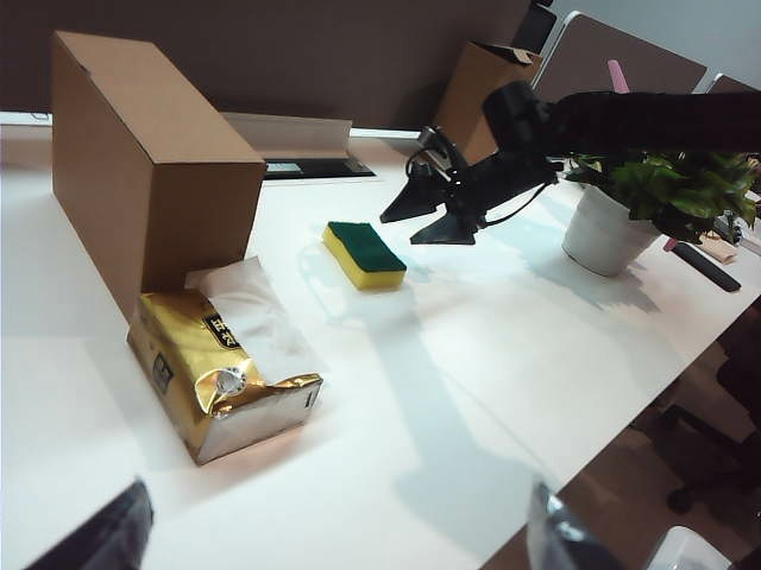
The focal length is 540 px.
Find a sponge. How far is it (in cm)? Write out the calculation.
Pixel: (364, 253)
Edges: (333, 221), (392, 290)
Size in the image = √((392 − 333)² + (290 − 221)²) = 91 px
Physical size ≈ 12.0 cm
Distance = focal length × physical size ÷ size in the image = 540 × 12.0 ÷ 91 = 71.2 cm
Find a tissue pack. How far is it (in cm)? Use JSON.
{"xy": [220, 373], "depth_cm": 40.0}
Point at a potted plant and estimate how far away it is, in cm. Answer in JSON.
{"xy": [629, 203], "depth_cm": 86.4}
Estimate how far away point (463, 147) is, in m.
1.068
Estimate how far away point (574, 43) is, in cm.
132.5
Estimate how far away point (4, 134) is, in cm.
63.8
